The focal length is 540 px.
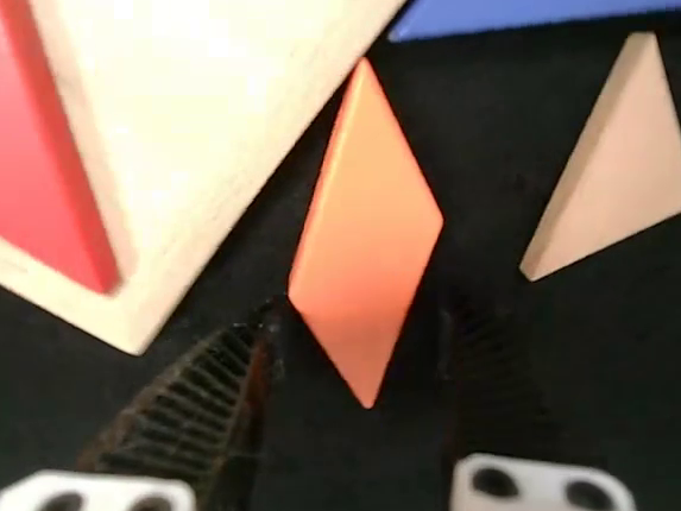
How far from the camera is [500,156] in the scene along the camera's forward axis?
110 mm

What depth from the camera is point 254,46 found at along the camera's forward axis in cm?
9.7

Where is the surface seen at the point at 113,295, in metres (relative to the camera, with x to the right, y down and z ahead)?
(-0.049, 0.009, 0.116)

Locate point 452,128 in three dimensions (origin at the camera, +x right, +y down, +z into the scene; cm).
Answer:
(2.2, -2.5, 10.8)

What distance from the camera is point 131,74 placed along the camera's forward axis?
9.9cm

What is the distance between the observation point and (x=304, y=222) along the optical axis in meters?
0.115

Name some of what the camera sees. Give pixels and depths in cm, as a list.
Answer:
- orange parallelogram (366,241): 11.1 cm
- pale tan triangle (615,164): 10.8 cm

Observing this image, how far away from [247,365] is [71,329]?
0.049 meters

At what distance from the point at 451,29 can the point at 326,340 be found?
6.7cm

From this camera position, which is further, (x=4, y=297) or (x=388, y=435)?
(x=388, y=435)

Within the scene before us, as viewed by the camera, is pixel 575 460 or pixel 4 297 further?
pixel 4 297

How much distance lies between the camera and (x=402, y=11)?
0.321 ft

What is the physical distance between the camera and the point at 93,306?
117 mm

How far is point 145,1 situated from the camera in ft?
0.308

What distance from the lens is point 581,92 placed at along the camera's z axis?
0.346 ft

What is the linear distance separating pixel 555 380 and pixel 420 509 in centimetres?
5.3

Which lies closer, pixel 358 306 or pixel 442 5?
pixel 442 5

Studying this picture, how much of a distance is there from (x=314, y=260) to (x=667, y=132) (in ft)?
0.247
